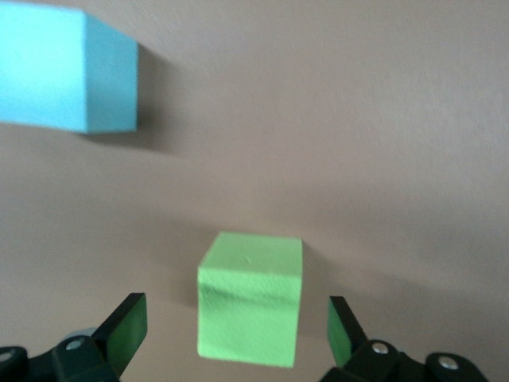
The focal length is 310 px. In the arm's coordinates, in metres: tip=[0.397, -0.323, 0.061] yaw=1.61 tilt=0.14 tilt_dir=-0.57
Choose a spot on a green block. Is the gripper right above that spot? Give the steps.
Green block: at (250, 306)
Where the gripper would land: (240, 300)
Offset right in the picture ≈ 0.005 m
Offset up in the picture ≈ -0.004 m
Picture right, in the arm's axes = (cos(yaw), sin(yaw)) = (cos(1.61), sin(1.61)) = (-0.039, 0.999)
Picture up, in the arm's axes = (-sin(yaw), cos(yaw)) = (-0.999, -0.039)
Move = offset right * picture right + offset up * picture up = 0.005 * (-0.039, 0.999) + (-0.004) * (-0.999, -0.039) = (0.004, 0.005) m
New position = tip + move = (0.397, -0.323) + (0.004, 0.005) = (0.401, -0.318) m
Distance to move = sqrt(0.004^2 + 0.005^2) = 0.006 m
Lined up (within 0.02 m)? 0.006 < 0.02, so yes
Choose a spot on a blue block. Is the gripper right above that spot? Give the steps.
Blue block: at (68, 72)
Where the gripper would land: (240, 300)
Offset right in the picture ≈ -0.085 m
Offset up in the picture ≈ 0.124 m
Picture right, in the arm's axes = (cos(yaw), sin(yaw)) = (cos(1.61), sin(1.61)) = (-0.039, 0.999)
Picture up, in the arm's axes = (-sin(yaw), cos(yaw)) = (-0.999, -0.039)
Move = offset right * picture right + offset up * picture up = -0.085 * (-0.039, 0.999) + 0.124 * (-0.999, -0.039) = (-0.121, -0.090) m
New position = tip + move = (0.397, -0.323) + (-0.121, -0.090) = (0.276, -0.413) m
Distance to move = sqrt((-0.121)^2 + (-0.090)^2) = 0.151 m
Lined up (within 0.02 m)? 0.151 >= 0.02, so no
